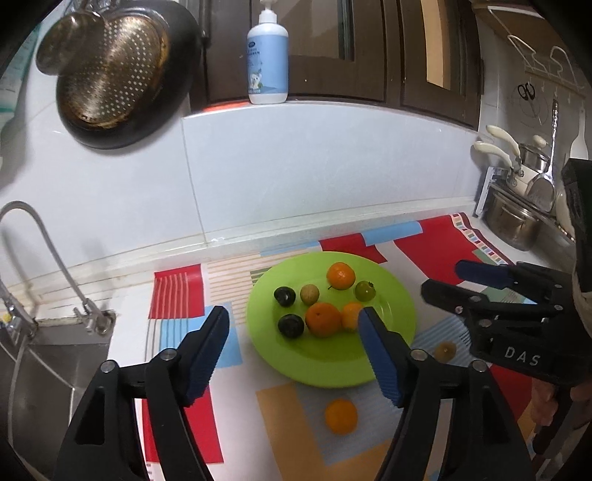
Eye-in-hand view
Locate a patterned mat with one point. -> (444, 259)
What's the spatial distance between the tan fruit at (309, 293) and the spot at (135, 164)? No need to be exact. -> Looks like 0.30 metres.
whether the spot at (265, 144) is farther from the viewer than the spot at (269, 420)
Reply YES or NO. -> YES
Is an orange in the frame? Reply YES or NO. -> YES
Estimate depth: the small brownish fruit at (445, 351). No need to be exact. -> The camera is 0.20 metres from the small brownish fruit at (445, 351).
